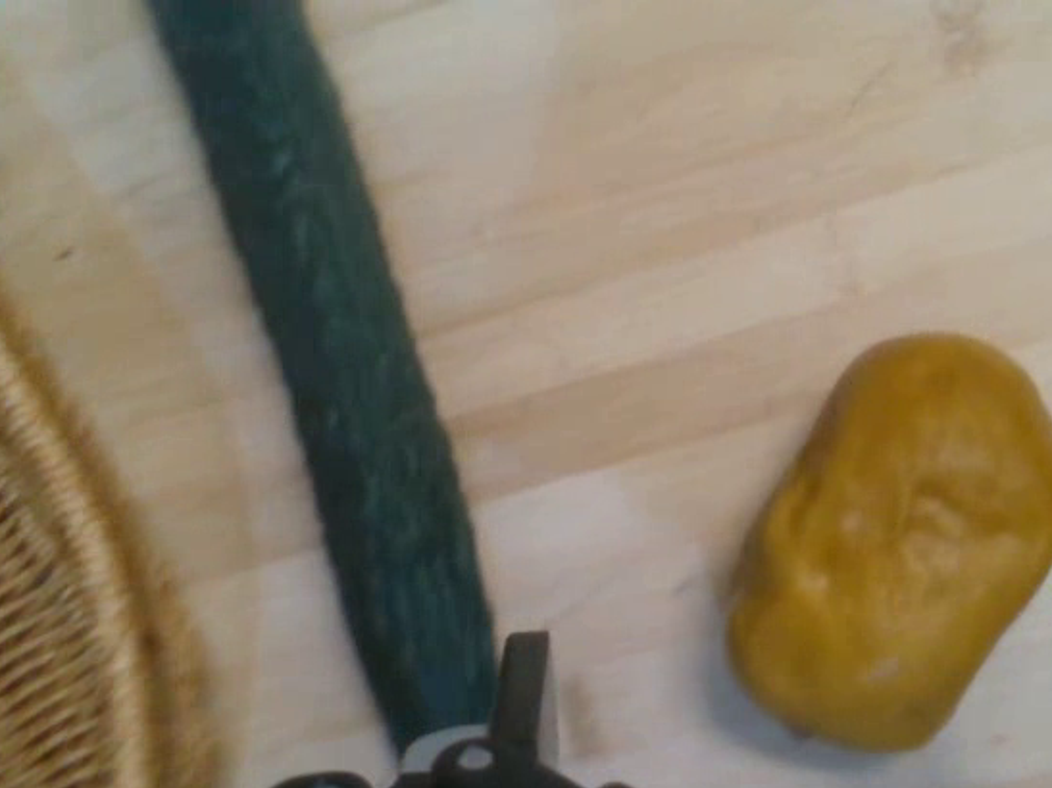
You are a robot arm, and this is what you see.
Okay, and how long is the potato located at x=908, y=533, in cm? Just the number.
9.2
Is the potato located at x=908, y=533 more than 3 cm wide, edge to edge? Answer yes or no.
yes
From this vantage point, how far off is the potato located at x=908, y=533, in cm? Just the number.
24.3
